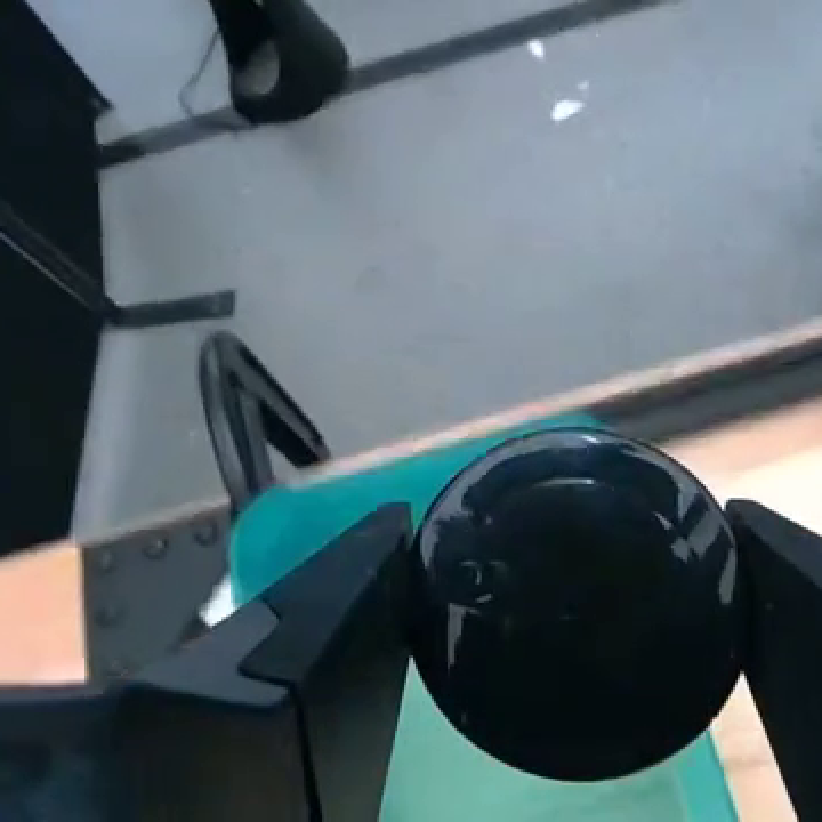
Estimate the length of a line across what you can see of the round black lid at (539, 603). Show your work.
Real size ≈ 3.8 cm
Edges: (423, 603), (736, 603)
Apparent size = 736 - 423 = 313 px
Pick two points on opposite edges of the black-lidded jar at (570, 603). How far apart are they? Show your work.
Real size ≈ 3.8 cm
Edges: (425, 603), (738, 603)
Apparent size = 738 - 425 = 313 px
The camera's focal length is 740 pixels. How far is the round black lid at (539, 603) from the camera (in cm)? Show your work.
Depth = focal length · real size / apparent size = 740 · 3.8 / 313 = 9.0 cm
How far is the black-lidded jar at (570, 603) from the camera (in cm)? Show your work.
Depth = focal length · real size / apparent size = 740 · 3.8 / 313 = 9.0 cm
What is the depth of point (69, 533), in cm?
117.8
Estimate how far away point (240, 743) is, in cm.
5.2
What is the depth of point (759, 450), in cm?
28.6
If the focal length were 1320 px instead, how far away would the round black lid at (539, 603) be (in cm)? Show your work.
Depth = focal length · real size / apparent size = 1320 · 3.8 / 313 = 16.0 cm
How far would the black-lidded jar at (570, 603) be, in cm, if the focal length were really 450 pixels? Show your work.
Depth = focal length · real size / apparent size = 450 · 3.8 / 313 = 5.5 cm
